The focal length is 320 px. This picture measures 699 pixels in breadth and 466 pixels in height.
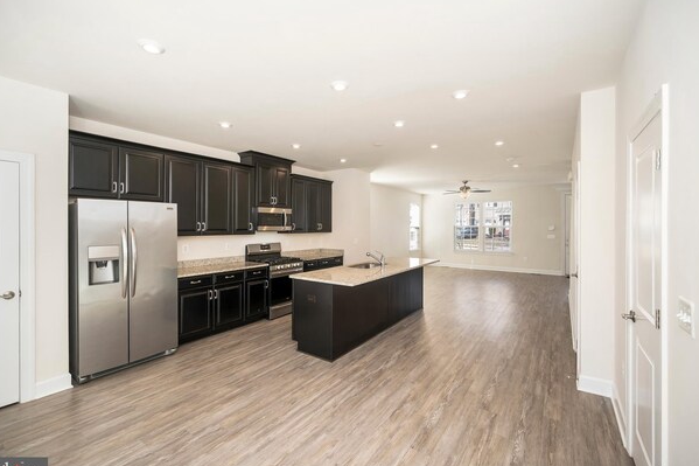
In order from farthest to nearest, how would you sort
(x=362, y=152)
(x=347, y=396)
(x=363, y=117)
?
(x=362, y=152), (x=363, y=117), (x=347, y=396)

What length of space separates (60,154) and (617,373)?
5.28 metres

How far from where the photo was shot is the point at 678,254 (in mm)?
1348

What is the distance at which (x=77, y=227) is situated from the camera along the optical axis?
2947 millimetres

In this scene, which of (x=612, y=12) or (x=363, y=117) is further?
(x=363, y=117)

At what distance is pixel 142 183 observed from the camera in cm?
379

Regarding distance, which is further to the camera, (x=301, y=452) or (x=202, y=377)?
(x=202, y=377)

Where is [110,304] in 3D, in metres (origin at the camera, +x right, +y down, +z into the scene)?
(-2.44, 0.72, 3.16)

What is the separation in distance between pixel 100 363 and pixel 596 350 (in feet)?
15.5

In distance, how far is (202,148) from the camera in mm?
4853

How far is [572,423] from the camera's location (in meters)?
2.49

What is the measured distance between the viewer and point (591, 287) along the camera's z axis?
2971 mm

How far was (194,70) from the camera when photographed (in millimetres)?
2522

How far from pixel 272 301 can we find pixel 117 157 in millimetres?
2857

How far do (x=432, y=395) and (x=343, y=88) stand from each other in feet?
9.38

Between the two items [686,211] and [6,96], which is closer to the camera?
[686,211]

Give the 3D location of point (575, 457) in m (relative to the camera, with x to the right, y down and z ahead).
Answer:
(1.48, 1.46, 2.11)

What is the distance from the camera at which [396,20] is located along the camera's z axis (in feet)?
6.33

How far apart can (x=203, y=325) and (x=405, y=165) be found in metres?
4.64

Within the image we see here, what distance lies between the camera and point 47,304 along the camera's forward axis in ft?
9.24

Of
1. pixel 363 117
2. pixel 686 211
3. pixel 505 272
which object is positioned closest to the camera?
pixel 686 211

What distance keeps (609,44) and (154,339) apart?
4842mm

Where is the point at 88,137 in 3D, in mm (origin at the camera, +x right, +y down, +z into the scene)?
(-2775, -1014, 3295)
